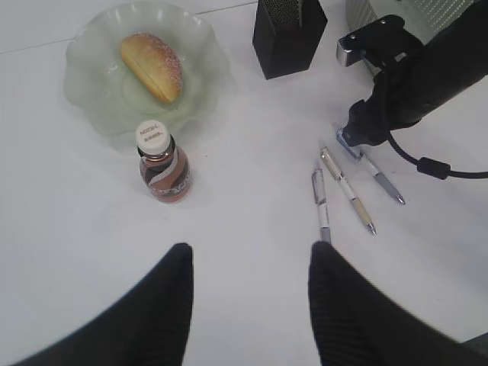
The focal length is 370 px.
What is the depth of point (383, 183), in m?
0.533
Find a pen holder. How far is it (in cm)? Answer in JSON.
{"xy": [299, 15], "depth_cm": 53.2}
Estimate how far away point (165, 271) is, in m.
0.097
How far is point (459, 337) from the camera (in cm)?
48.0
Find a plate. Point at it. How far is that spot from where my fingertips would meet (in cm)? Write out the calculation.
Where the fingertips would meet: pixel (251, 269), depth ≈ 12.0 cm
Plate: pixel (101, 85), depth ≈ 53.7 cm
Ahead = object depth - fingertip depth = 53.7 - 12.0 = 41.7 cm
Right of the fingertips ≈ -20.7 cm
Down from the fingertips ≈ -15.2 cm
Total distance = sqrt(ahead^2 + right^2 + down^2) = sqrt(41.7^2 + (-20.7)^2 + (-15.2)^2) = 49.0 cm
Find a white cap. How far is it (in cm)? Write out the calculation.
Location: (153, 137)
Opposite edges: (153, 120), (153, 155)
Apparent span = 155 - 120 = 35 px
Physical span ≈ 3.4 cm
Depth = focal length * physical span / apparent span = 370 * 3.4 / 35 = 35.9 cm
